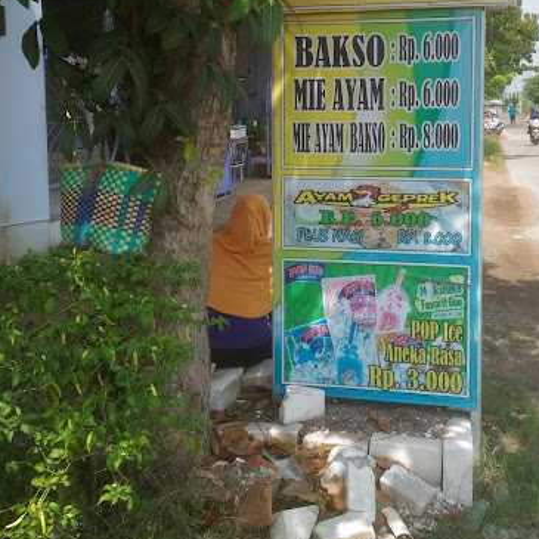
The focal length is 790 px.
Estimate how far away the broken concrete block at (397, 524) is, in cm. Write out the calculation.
Opposite edges: (384, 506), (403, 538)
True size ≈ 13.8 cm
Size in the image = √((403 − 384)² + (538 − 506)²) = 37 px
Depth = focal length × true size / size in the image = 790 × 13.8 / 37 = 294.6 cm
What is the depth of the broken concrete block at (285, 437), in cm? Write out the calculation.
Opposite edges: (268, 439), (298, 439)
True size ≈ 13.3 cm
Size in the image = 298 − 268 = 30 px
Depth = focal length × true size / size in the image = 790 × 13.3 / 30 = 350.2 cm
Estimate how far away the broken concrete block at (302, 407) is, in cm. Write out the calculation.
Opposite edges: (279, 405), (325, 405)
True size ≈ 20.8 cm
Size in the image = 325 − 279 = 46 px
Depth = focal length × true size / size in the image = 790 × 20.8 / 46 = 357.2 cm
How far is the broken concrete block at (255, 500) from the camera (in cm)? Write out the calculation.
Opposite edges: (256, 479), (256, 528)
True size ≈ 17.2 cm
Size in the image = 528 − 479 = 49 px
Depth = focal length × true size / size in the image = 790 × 17.2 / 49 = 277.3 cm
